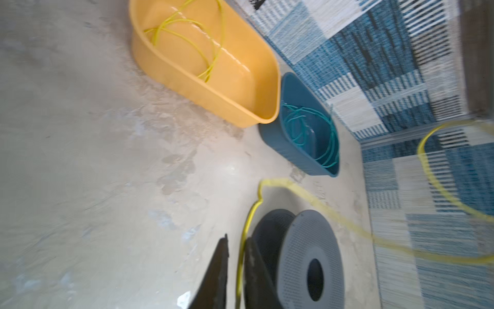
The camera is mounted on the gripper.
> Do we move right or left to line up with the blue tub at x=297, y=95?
Right, as far as I can tell.
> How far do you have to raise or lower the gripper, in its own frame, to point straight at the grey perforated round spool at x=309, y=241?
The up/down move of the end effector in its own frame that lines it up with the grey perforated round spool at x=309, y=241 is 16.9 cm down.
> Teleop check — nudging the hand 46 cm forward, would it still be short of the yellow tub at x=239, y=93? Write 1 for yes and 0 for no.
0
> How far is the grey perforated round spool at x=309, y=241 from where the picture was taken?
It's roughly 28.7 cm from the lens.
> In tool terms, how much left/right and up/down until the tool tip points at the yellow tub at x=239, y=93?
Needs 0.9 cm right and 2.5 cm up to point at the yellow tub at x=239, y=93.
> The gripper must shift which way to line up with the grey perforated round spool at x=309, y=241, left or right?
Looks like right.
